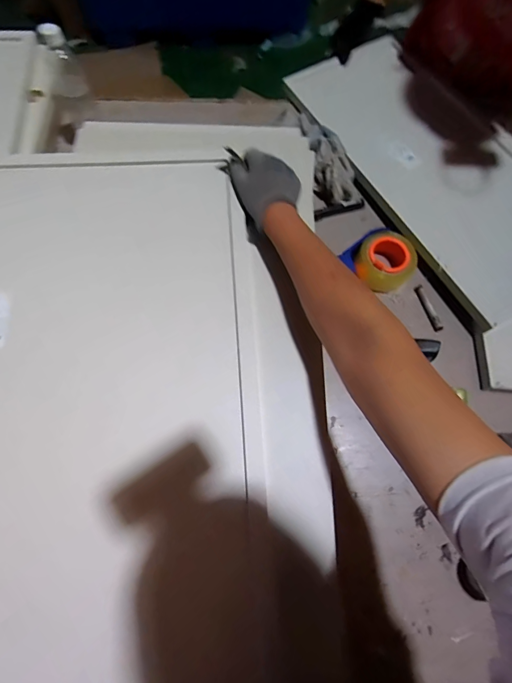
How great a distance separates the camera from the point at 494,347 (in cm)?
64.9

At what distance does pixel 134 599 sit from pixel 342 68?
0.994 m

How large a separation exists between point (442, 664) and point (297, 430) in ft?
1.216

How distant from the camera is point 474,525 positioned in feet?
0.731

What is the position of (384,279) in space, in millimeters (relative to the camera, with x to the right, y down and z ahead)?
(229, -111, 619)

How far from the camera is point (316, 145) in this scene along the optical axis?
67.0 centimetres

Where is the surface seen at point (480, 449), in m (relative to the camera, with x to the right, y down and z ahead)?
(0.162, 0.078, 0.251)

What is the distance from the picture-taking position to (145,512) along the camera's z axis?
0.356 meters

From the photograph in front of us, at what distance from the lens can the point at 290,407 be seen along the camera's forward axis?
0.419 metres

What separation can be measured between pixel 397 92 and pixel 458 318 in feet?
1.505

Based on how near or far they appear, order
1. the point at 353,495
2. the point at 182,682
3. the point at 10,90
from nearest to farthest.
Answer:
1. the point at 182,682
2. the point at 353,495
3. the point at 10,90

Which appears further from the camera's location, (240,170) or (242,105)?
(242,105)

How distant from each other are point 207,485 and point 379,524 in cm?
29.2

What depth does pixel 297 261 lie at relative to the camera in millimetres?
418

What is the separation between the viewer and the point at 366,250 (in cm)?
61.7

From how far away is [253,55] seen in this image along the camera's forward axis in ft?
5.272

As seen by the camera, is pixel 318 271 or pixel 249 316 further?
pixel 249 316

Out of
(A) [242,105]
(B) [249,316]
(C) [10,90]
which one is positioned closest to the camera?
(B) [249,316]

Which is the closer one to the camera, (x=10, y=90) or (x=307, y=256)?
(x=307, y=256)

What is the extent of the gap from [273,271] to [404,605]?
49.2cm

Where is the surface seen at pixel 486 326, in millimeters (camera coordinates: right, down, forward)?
(385, -26, 579)

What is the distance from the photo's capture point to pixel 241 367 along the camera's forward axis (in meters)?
0.425

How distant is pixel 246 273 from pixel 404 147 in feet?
1.520
